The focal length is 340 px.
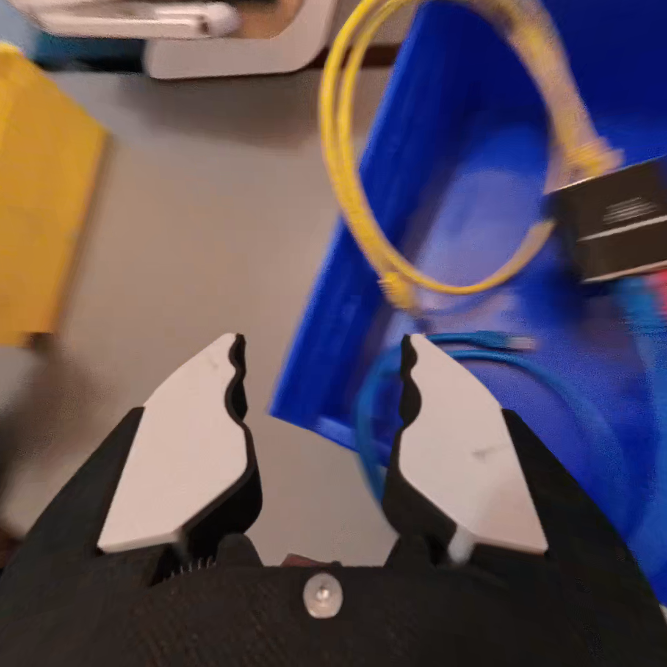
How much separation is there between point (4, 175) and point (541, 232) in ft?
1.619

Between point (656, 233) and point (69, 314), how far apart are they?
0.540 meters

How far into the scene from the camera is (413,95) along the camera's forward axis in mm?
222

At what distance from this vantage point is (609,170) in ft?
0.612

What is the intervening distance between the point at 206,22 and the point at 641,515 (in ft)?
1.360

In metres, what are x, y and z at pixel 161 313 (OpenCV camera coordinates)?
(-0.191, -0.020, 0.369)

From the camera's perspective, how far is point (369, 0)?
0.177 metres

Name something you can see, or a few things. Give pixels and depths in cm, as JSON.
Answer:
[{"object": "switch", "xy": [638, 224], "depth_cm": 17.3}]

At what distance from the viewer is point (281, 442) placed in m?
0.305

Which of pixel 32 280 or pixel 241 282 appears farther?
pixel 32 280

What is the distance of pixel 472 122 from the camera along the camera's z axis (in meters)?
0.287

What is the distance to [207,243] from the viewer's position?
360 millimetres

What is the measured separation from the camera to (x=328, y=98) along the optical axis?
0.186 metres

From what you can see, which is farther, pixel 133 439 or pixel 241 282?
pixel 241 282

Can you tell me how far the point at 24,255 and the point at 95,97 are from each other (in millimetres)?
226

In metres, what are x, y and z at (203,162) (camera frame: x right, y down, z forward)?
(-0.142, -0.180, 0.375)

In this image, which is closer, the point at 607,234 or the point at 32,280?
the point at 607,234

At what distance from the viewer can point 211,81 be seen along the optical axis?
1.260ft
